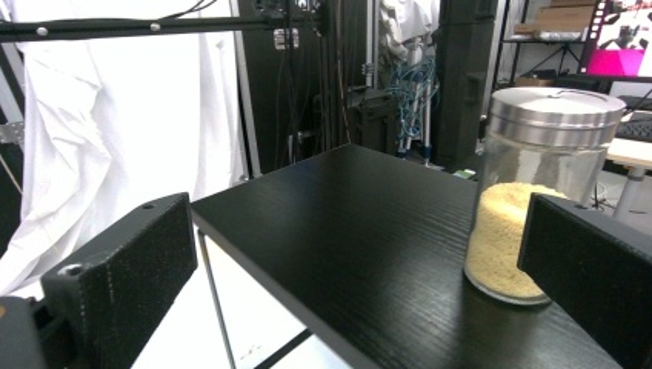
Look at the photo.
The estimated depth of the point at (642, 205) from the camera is 1262 mm.
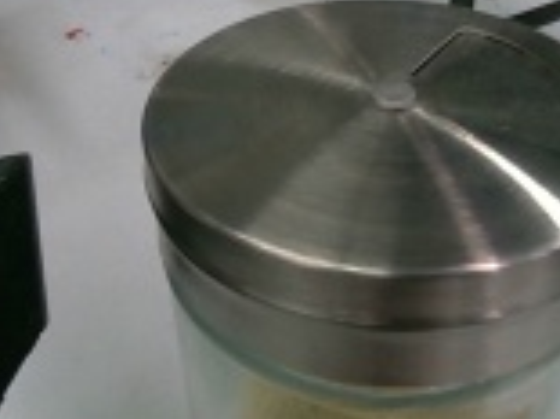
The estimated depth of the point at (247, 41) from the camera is 91 mm.
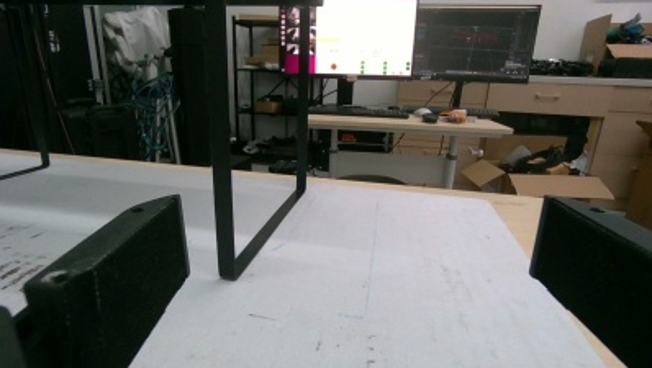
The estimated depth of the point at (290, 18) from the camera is 1586 mm.
